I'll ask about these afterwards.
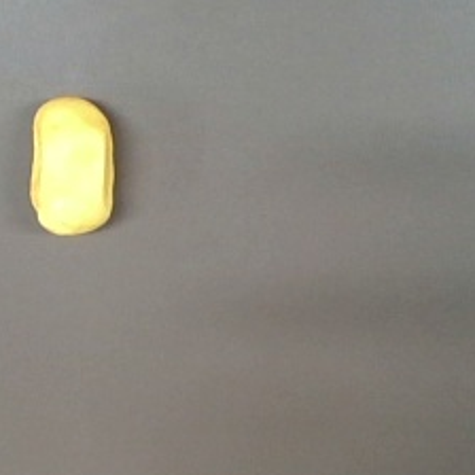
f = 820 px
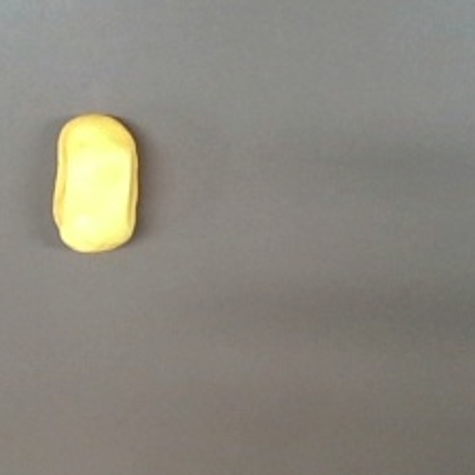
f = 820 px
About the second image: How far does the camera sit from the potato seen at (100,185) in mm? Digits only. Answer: 540
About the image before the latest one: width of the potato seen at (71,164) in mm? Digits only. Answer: 55
